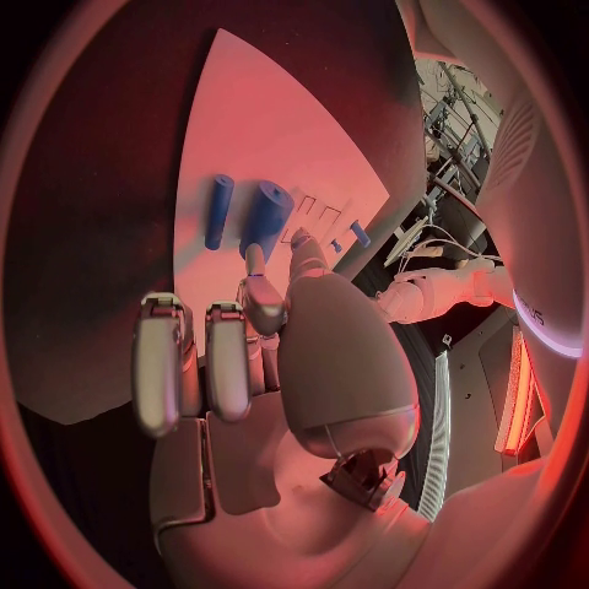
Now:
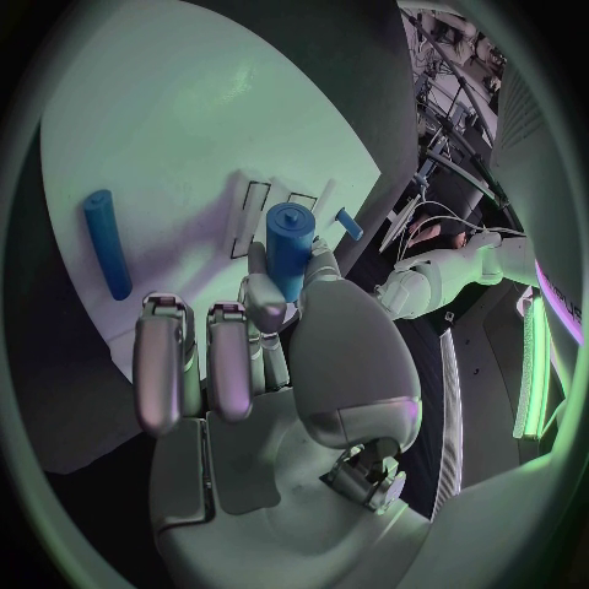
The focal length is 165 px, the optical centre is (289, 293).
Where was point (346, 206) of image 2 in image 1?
[359, 219]
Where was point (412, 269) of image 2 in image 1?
[410, 281]
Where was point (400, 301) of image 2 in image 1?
[395, 305]
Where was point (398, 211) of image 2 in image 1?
[405, 229]
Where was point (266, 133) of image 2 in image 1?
[318, 166]
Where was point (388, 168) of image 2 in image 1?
[396, 192]
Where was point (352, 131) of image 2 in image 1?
[370, 166]
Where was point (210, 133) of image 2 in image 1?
[290, 161]
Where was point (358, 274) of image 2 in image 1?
[363, 282]
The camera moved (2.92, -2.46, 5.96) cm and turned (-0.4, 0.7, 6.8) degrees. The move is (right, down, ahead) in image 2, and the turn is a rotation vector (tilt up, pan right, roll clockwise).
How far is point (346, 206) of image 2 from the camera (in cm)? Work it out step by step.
Same point in image 1: (359, 219)
Lens distortion: too large to triangulate
Depth ≈ 23.3 cm
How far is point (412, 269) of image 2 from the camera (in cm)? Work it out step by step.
Same point in image 1: (410, 281)
Lens distortion: too large to triangulate
Depth ≈ 31.6 cm
